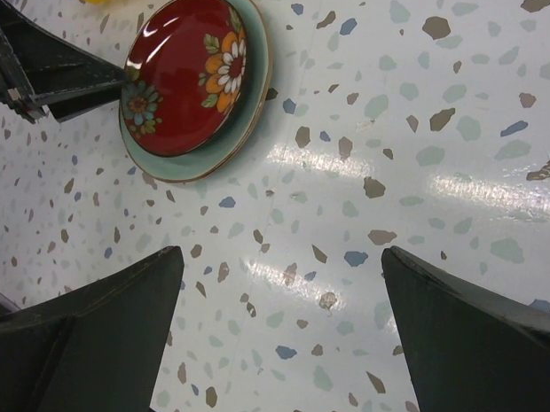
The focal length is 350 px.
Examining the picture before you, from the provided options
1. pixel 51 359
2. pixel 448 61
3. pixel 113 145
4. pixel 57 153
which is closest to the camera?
pixel 51 359

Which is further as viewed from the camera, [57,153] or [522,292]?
[57,153]

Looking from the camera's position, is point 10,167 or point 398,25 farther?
point 10,167

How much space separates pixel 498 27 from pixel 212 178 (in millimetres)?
263

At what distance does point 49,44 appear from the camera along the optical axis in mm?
302

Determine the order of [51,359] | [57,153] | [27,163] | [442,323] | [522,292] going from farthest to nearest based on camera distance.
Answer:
[27,163]
[57,153]
[522,292]
[442,323]
[51,359]

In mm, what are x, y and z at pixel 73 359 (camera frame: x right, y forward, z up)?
(-43, 75, -33)

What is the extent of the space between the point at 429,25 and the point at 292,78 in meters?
0.117

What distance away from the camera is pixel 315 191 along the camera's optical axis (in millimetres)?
294

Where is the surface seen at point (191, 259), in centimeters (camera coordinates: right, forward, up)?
(-8.5, 35.6, -5.4)

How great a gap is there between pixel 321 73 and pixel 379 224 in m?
0.139

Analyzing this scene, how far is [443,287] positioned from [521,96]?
0.656ft

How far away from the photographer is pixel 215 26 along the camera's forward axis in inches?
12.90

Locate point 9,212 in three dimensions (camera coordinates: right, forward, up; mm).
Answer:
(-417, 552, -10)

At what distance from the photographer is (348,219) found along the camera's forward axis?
0.911 feet

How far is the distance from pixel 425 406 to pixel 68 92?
0.340m

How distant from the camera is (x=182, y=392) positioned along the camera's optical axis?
1.139 ft

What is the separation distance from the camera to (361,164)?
276 millimetres

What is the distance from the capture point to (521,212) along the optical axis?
22.0 centimetres

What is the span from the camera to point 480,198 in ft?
0.762

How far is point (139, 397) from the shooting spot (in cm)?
10.7

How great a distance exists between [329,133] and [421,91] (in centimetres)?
7.7

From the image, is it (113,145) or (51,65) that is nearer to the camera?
(51,65)
